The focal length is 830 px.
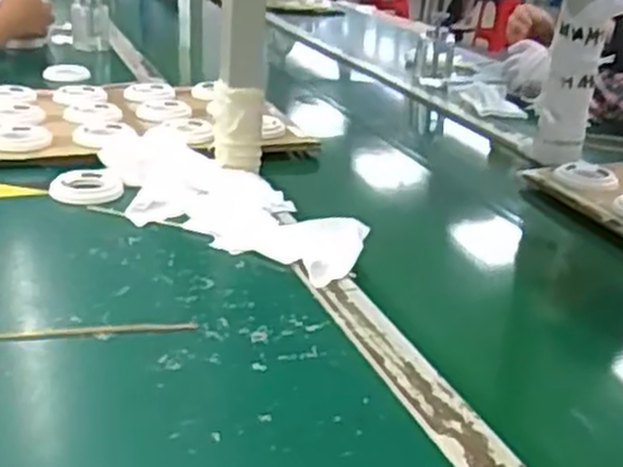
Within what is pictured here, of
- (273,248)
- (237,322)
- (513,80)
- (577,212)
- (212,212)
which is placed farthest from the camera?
(513,80)

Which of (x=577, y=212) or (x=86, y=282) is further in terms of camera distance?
(x=577, y=212)

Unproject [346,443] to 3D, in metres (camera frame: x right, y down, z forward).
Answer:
(0.021, 0.127, 0.500)

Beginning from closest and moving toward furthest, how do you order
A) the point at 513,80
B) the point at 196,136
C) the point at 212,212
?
the point at 212,212 < the point at 196,136 < the point at 513,80

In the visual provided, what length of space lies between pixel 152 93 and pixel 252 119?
333 mm

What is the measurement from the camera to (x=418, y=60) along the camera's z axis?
1.69m

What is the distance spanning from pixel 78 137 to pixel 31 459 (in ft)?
2.02

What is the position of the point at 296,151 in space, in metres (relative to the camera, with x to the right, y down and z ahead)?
(-0.020, -0.108, 1.086)

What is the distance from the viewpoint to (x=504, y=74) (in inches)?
63.59

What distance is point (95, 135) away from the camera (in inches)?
40.00

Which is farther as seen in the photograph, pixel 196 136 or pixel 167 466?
pixel 196 136

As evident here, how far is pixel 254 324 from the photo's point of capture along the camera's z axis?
25.05 inches

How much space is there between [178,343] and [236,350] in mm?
43

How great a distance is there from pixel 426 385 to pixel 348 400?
65 millimetres

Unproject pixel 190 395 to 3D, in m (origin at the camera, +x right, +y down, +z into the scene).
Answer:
(-0.080, 0.107, 0.543)

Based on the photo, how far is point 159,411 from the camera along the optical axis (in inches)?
20.54

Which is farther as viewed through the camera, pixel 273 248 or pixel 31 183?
pixel 31 183

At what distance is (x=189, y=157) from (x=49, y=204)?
0.18 metres

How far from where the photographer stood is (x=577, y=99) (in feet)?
3.73

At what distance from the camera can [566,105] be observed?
1145 millimetres

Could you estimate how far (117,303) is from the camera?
2.145 feet

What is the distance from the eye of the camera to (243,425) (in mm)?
511

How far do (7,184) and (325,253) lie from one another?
376 millimetres
